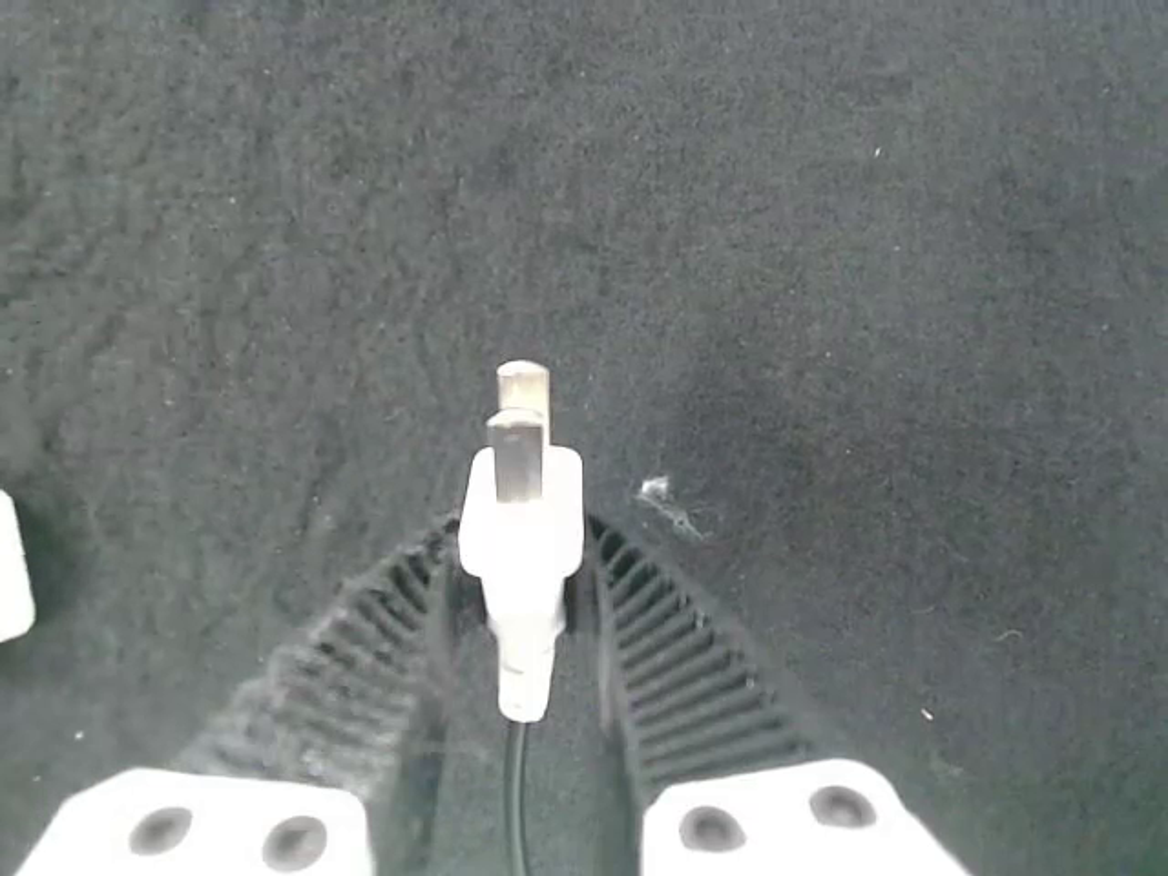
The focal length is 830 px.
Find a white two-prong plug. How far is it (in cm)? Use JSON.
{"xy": [521, 533], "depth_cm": 11.3}
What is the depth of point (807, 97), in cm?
18.4
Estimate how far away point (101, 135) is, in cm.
17.7
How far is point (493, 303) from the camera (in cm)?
17.8
